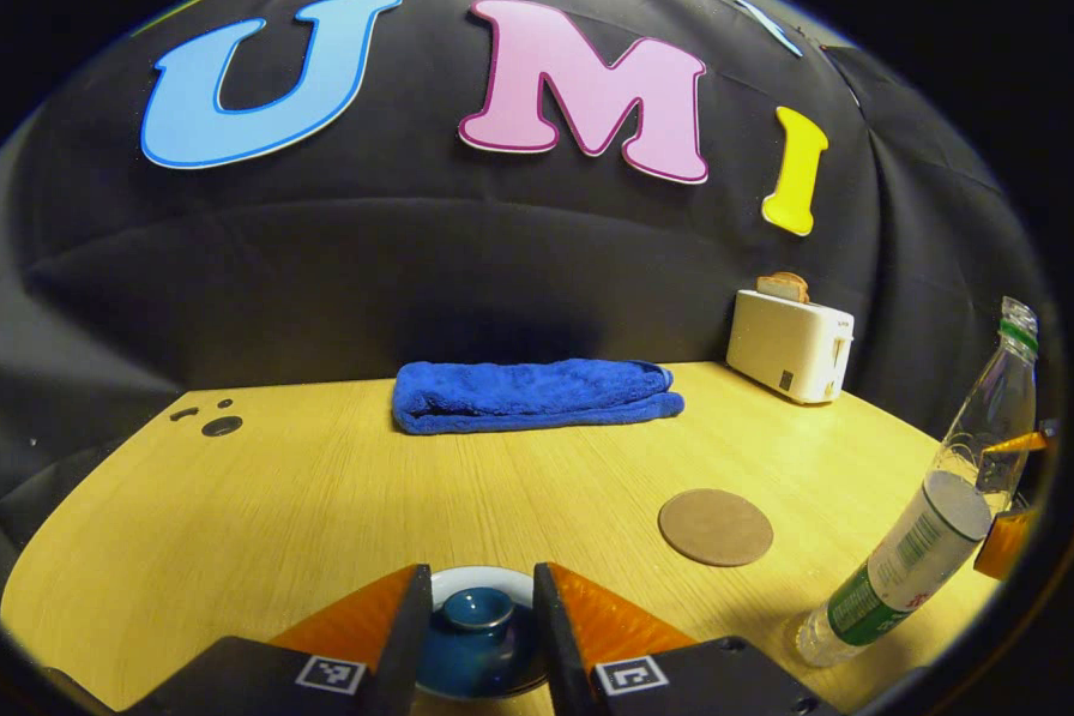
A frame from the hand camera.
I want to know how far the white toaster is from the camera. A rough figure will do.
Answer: 17 in
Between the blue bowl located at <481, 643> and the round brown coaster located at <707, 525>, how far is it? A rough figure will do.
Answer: 9 in
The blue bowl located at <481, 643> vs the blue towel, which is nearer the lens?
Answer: the blue bowl
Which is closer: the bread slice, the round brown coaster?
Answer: the round brown coaster
